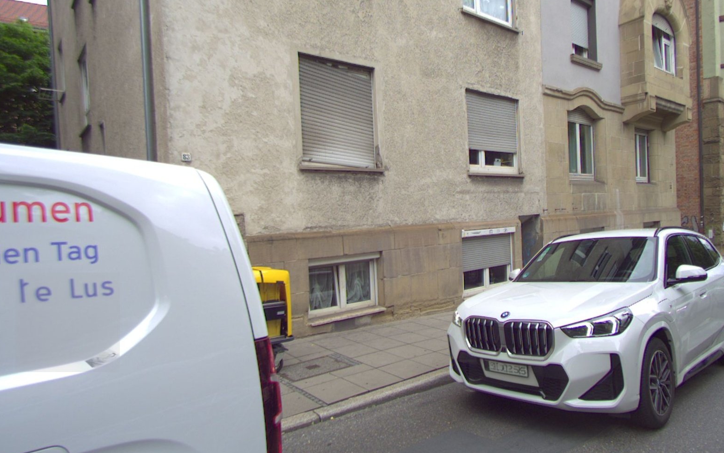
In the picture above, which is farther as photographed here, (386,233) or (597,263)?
(386,233)

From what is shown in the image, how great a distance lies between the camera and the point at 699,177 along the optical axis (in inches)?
787

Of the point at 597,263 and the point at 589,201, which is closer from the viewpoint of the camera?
the point at 597,263

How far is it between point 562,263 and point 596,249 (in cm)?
84

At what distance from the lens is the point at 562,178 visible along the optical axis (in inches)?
451

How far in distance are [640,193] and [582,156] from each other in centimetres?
320

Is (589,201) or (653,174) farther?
(653,174)

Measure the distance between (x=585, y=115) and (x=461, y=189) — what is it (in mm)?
5968

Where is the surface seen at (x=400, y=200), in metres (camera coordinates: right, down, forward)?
(0.72, -0.44, 8.14)

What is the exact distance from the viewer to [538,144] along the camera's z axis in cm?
1077

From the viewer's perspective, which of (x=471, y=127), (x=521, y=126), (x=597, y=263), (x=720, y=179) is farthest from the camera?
(x=720, y=179)

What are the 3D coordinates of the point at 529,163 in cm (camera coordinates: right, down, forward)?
(392, -140, 1055)

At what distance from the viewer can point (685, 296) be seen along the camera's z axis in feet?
13.5

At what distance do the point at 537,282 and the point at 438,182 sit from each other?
4.32 metres

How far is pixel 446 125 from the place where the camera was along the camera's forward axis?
8.85 meters

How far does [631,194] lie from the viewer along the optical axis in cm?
1384

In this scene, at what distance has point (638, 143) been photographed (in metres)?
14.9

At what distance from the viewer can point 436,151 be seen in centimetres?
866

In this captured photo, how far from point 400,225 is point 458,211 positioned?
1591mm

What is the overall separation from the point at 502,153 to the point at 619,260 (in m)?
4.59

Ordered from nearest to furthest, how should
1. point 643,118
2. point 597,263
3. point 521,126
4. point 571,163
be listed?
point 597,263 < point 521,126 < point 571,163 < point 643,118

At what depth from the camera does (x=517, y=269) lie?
555cm

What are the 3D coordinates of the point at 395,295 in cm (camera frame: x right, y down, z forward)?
(60, 114, 791)
